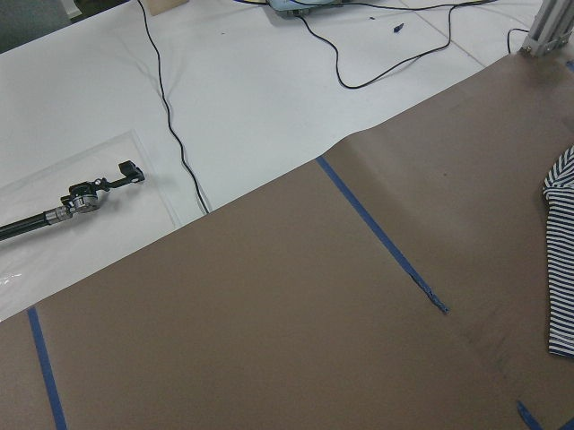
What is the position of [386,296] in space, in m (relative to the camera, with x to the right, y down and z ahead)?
(0.109, 0.088, 0.463)

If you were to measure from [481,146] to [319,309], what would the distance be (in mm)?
310

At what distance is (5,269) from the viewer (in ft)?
2.083

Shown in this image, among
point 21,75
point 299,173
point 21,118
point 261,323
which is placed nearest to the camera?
point 261,323

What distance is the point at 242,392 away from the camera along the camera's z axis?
0.426 m

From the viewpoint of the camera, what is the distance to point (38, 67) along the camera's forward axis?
86.7 centimetres

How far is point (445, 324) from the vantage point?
0.443m

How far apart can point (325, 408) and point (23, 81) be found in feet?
2.819

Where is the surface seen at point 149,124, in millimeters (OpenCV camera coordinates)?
(-252, -169, 763)

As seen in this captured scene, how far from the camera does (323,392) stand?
1.375ft

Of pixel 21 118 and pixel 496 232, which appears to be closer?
pixel 496 232

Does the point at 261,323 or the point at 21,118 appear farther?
the point at 21,118

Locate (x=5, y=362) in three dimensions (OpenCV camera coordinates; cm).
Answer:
(-31.3, 16.1, 46.1)

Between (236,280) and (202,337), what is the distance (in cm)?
7.3

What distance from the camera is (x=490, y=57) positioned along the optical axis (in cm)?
77.9

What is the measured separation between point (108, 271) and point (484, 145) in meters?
0.508

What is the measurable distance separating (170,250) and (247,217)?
0.103 metres

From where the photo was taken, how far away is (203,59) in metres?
0.840

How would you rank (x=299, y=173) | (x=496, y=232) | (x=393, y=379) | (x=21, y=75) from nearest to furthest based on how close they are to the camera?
(x=393, y=379), (x=496, y=232), (x=299, y=173), (x=21, y=75)

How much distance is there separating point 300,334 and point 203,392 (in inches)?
4.56

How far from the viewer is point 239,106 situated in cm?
77.0

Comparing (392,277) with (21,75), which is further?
(21,75)

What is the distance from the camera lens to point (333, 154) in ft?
1.853
